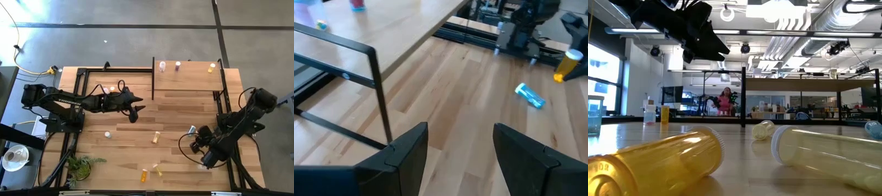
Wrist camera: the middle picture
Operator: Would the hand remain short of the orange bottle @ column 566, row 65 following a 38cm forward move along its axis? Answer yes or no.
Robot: No.
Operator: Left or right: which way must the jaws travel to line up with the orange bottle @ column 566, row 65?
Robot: Right.
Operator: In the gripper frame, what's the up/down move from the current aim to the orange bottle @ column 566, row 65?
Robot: 0.7cm up.
